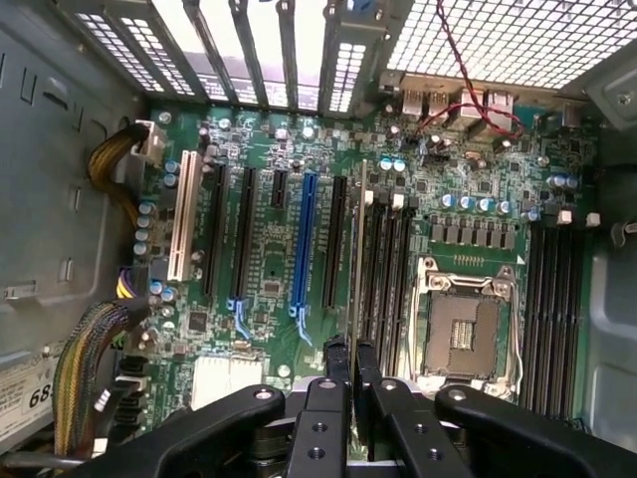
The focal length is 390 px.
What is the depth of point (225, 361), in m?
0.258
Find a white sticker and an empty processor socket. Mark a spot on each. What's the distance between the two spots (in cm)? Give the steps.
White sticker: pixel (30, 399), depth ≈ 19.0 cm
Empty processor socket: pixel (463, 330), depth ≈ 27.1 cm
Gap across the image ≈ 24.2 cm
Depth gap = 27.1 − 19.0 = 8.1 cm
Total distance = √(gap across the image² + depth gap²) = √(24.2² + 8.1²) = 25.5 cm
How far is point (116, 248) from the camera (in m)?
0.253
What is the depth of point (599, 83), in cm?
22.3
